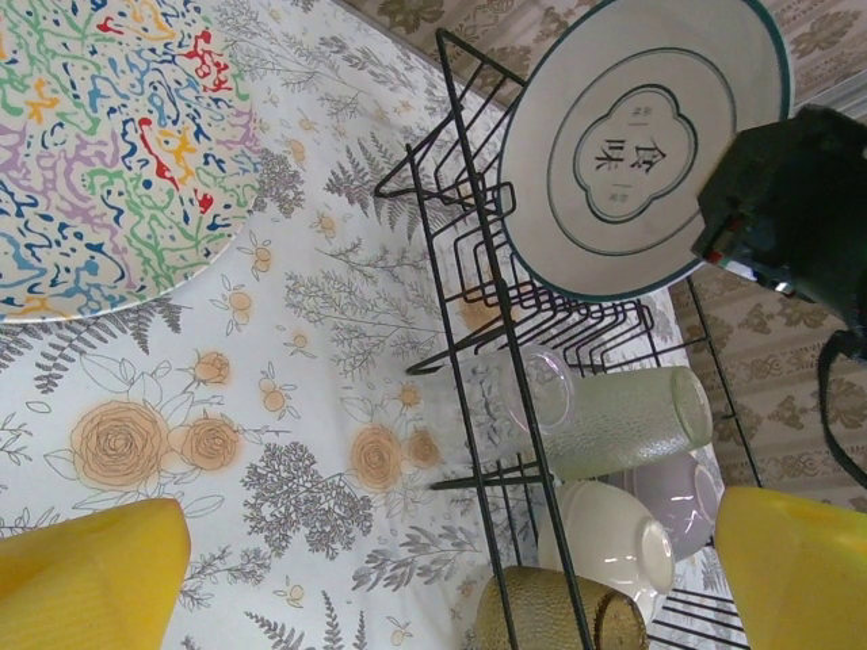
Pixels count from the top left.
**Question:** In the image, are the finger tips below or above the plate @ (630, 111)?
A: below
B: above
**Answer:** A: below

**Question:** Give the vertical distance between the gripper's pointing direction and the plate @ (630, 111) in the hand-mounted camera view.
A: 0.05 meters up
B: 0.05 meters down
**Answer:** A: 0.05 meters up

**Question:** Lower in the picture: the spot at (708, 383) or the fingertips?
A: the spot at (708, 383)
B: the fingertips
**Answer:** B: the fingertips

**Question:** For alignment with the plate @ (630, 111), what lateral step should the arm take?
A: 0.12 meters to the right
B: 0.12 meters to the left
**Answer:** A: 0.12 meters to the right

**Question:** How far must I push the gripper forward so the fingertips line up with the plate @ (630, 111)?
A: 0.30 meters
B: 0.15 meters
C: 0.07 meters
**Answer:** A: 0.30 meters

